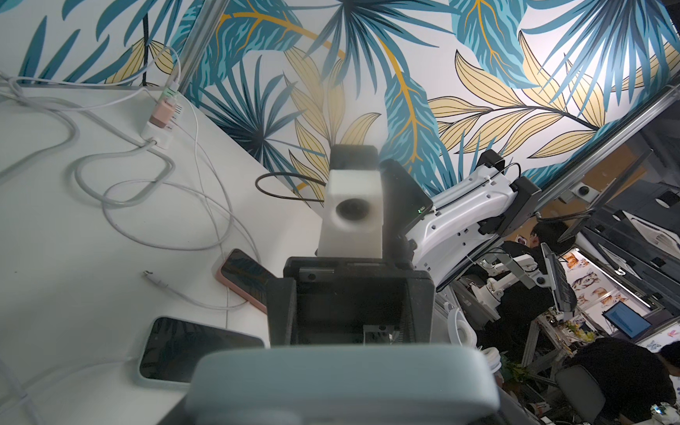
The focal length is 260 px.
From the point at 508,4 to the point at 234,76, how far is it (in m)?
0.731

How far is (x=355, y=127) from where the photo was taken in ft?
2.555

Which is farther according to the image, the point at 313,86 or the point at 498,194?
the point at 313,86

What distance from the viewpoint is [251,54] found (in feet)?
2.393

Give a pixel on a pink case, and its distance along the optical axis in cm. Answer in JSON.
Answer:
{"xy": [244, 278], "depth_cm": 44.1}

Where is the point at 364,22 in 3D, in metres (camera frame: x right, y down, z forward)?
(0.064, -0.460, 0.675)

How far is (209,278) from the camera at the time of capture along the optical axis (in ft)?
1.354

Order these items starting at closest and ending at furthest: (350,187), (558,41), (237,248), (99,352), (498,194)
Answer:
1. (350,187)
2. (99,352)
3. (498,194)
4. (237,248)
5. (558,41)

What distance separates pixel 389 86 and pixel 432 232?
52.7cm

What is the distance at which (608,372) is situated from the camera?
6.096ft

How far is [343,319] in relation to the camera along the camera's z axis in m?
0.201

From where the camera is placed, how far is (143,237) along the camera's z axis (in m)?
0.382

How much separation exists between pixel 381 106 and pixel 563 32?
469 millimetres

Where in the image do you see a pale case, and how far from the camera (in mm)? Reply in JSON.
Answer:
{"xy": [196, 349], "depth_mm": 320}

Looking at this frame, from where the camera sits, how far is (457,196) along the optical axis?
1.204 feet

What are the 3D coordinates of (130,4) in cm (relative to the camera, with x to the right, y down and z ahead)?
(-40.9, -38.1, 51.6)

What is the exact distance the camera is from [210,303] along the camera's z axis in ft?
1.267

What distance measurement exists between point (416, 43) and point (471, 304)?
4.083ft

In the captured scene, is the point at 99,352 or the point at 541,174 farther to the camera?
the point at 541,174
